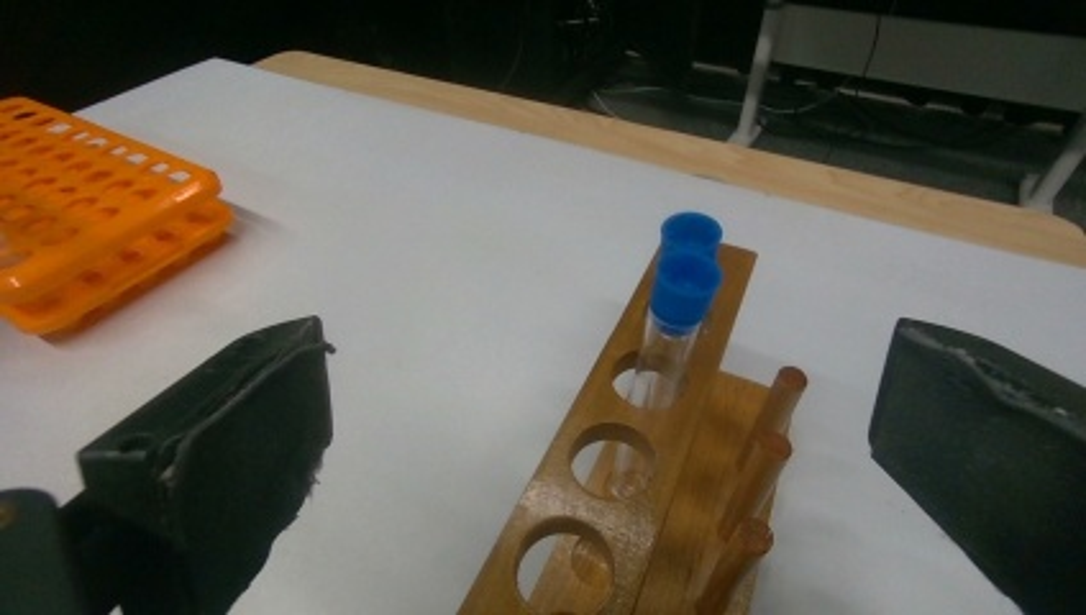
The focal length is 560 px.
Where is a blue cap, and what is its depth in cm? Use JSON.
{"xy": [687, 272], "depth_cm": 14.2}
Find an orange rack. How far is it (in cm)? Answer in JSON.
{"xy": [113, 211], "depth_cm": 31.1}
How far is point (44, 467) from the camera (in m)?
0.245
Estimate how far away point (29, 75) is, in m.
0.912
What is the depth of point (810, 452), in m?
0.240
